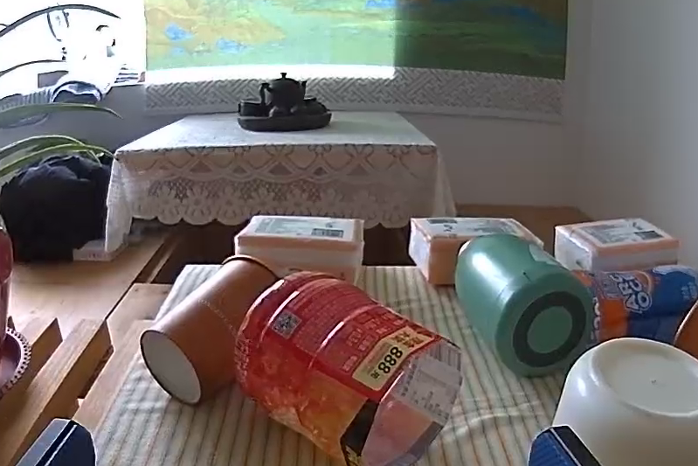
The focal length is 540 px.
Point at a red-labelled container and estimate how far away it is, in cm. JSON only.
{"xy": [336, 366], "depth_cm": 23.9}
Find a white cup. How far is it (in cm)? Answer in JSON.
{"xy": [647, 410], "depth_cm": 15.5}
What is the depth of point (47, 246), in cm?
135.0
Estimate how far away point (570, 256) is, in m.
0.49
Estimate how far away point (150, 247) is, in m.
1.44
